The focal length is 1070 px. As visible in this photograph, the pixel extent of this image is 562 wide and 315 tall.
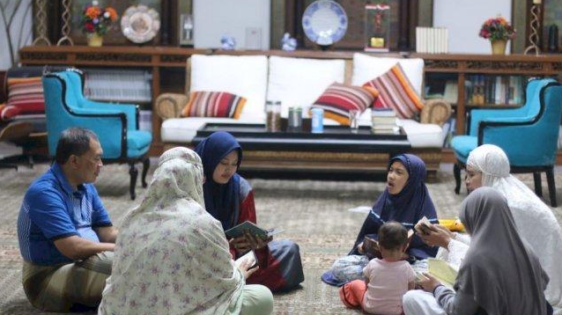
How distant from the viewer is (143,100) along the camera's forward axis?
34.0 ft

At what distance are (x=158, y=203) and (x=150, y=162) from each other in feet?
18.2

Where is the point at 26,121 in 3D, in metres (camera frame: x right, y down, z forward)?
(-2.22, -0.31, 9.35)

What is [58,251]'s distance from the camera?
4.61 meters

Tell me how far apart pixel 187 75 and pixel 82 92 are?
1.27 m

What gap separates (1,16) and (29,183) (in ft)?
8.47

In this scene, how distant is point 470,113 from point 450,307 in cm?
507

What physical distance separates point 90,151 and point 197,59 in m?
5.22

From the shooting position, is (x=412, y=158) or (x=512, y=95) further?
(x=512, y=95)

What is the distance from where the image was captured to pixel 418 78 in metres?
9.58

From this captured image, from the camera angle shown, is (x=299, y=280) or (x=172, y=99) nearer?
(x=299, y=280)

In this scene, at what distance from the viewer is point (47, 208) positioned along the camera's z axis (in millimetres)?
4465

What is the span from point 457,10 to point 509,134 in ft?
9.51

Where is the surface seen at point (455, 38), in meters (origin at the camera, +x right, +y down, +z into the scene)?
(1.72, -1.17, 10.51)

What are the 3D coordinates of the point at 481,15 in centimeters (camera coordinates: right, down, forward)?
(197, -140, 1049)

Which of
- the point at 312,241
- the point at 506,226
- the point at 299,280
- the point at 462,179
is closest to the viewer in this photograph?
the point at 506,226

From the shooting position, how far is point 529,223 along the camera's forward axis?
473 centimetres

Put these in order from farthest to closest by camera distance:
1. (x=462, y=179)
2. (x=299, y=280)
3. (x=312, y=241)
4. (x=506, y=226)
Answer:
(x=462, y=179) → (x=312, y=241) → (x=299, y=280) → (x=506, y=226)

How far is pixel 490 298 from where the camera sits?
3.62 m

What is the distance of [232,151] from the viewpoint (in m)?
4.86

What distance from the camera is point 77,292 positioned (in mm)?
4616

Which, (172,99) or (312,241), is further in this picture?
(172,99)

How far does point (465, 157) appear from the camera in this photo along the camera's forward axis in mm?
8061
